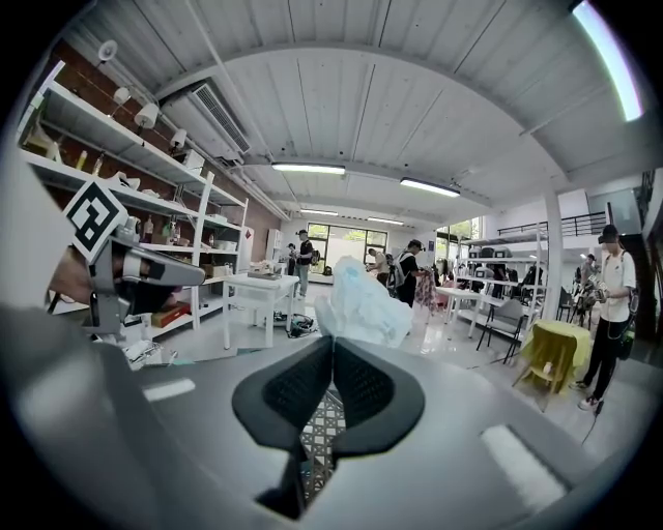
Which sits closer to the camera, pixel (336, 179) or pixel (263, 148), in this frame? pixel (263, 148)
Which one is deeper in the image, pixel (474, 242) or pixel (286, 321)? pixel (474, 242)
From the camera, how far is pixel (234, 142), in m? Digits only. 1.68
